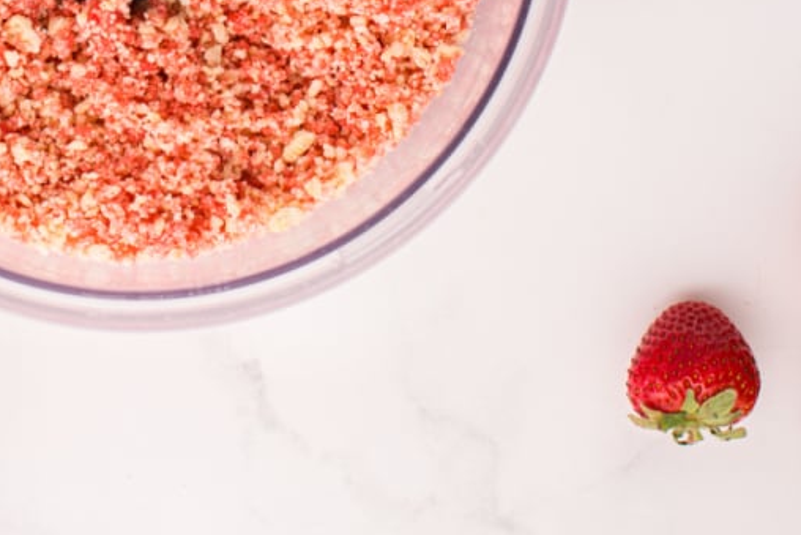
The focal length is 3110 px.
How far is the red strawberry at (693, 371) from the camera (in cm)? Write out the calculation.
Endpoints: (693, 299), (693, 444)
Actual size ≈ 3.7 cm
Size in pixels = 444 − 299 = 145 px
Distance from the camera = focal length × actual size / size in pixels = 3110 × 3.7 / 145 = 79.4 cm
